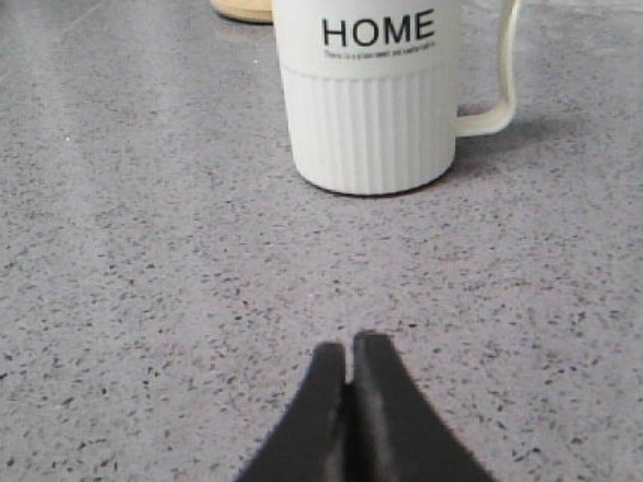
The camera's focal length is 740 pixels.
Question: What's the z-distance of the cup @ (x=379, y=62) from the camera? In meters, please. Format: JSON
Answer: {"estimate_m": 0.285}

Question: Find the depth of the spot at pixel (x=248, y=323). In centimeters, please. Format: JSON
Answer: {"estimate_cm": 25.2}

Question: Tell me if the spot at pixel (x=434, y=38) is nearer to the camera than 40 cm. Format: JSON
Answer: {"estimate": true}

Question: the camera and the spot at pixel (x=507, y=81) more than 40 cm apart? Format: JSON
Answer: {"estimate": false}

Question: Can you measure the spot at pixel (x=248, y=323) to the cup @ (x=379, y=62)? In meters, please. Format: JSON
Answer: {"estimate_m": 0.113}

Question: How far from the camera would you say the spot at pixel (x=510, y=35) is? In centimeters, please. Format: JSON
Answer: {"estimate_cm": 32.0}

